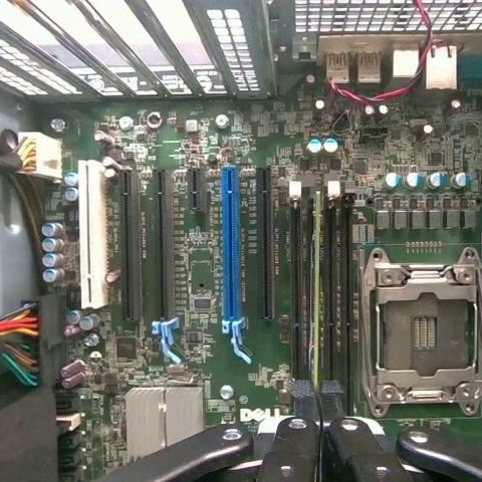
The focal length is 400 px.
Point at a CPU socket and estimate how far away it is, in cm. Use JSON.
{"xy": [424, 330], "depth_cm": 24.2}
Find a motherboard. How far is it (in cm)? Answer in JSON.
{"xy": [197, 302], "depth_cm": 24.5}
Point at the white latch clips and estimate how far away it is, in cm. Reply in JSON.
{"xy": [333, 187], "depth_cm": 22.4}
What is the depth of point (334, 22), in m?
0.195
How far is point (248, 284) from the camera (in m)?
0.244
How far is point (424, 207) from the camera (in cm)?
24.2
